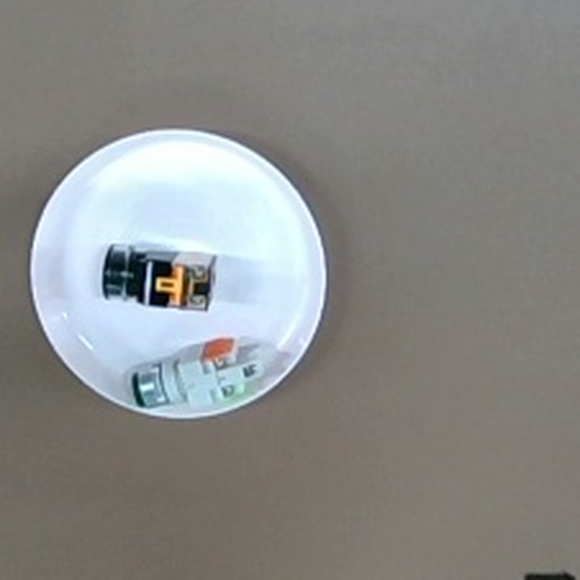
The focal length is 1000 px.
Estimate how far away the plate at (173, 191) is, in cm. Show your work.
Physical size ≈ 18.4 cm
Edges: (32, 274), (324, 274)
Size in the image = 324 - 32 = 292 px
Distance = focal length × physical size / size in the image = 1000 × 18.4 / 292 = 63.0 cm
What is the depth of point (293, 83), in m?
0.613
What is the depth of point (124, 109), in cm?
61.9
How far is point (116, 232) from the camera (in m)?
0.628
